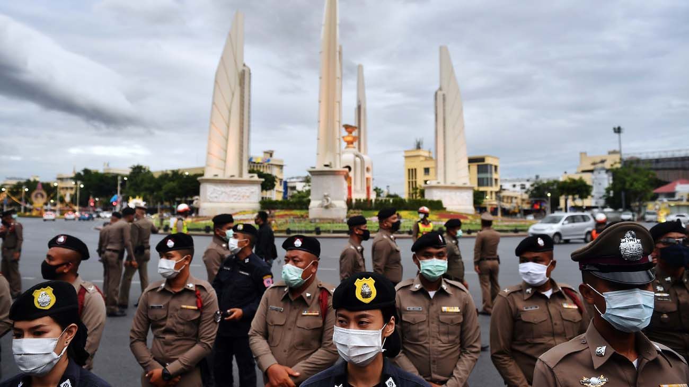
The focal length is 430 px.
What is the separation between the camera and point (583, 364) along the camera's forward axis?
1724 mm

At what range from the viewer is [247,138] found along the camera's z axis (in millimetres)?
39312

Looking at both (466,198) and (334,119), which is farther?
(466,198)

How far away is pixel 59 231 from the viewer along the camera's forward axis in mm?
28688

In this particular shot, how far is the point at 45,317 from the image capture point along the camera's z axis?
2.06m

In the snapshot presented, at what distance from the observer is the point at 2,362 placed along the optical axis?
511 centimetres

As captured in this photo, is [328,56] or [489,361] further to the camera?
[328,56]

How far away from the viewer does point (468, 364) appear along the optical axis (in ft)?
9.62

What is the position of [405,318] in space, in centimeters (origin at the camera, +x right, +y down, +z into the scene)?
(44, 91, 309)

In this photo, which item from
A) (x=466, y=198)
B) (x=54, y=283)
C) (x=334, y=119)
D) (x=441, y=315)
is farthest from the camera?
(x=466, y=198)

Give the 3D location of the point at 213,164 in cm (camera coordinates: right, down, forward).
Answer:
(-1159, -260, 3772)

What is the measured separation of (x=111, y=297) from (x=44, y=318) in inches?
236

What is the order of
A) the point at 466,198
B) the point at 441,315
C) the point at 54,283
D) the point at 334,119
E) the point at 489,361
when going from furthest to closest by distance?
the point at 466,198
the point at 334,119
the point at 489,361
the point at 441,315
the point at 54,283

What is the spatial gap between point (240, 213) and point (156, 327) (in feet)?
105

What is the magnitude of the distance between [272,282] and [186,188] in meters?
66.5

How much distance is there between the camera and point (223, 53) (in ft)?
125

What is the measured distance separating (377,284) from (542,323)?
1.62m

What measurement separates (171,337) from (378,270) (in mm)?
2940

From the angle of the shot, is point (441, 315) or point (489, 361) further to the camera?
point (489, 361)

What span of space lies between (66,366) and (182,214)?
9187mm

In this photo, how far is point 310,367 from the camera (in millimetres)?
2969

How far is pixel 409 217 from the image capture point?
1181 inches

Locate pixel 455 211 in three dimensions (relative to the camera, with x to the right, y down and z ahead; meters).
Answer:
(10.07, 1.66, 38.72)
